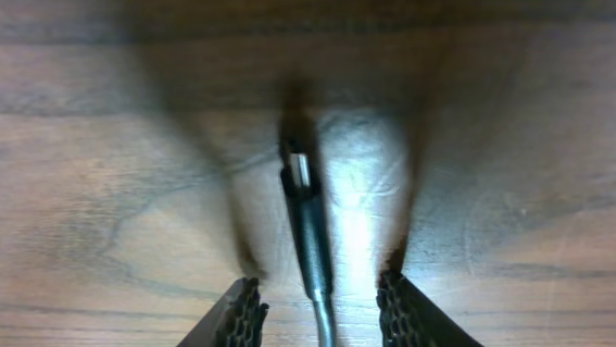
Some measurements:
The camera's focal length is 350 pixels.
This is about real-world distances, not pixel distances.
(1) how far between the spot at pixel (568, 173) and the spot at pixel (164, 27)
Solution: 2.9 inches.
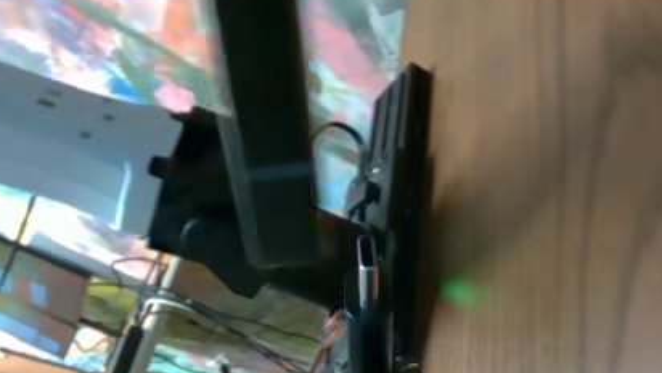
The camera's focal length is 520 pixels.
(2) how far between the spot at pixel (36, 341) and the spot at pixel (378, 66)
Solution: 75.6 inches.
